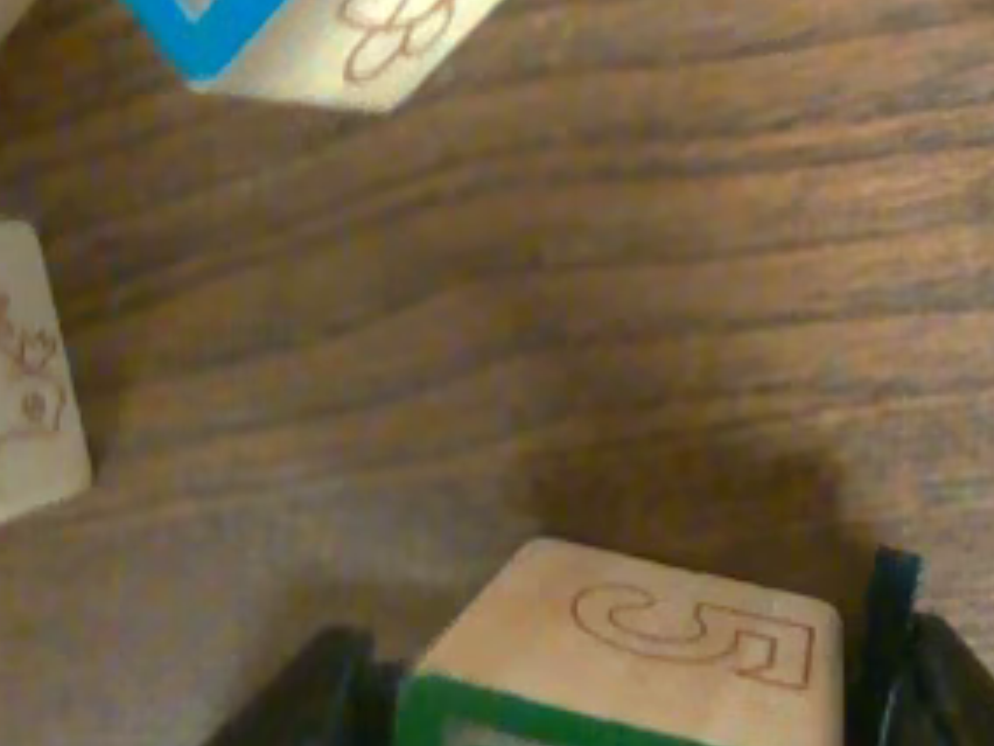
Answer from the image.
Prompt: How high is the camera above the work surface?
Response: It's 4.1 inches up.

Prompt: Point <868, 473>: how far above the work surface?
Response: It's 0.0 inches up.

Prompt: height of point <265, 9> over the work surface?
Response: It's 1.3 inches up.

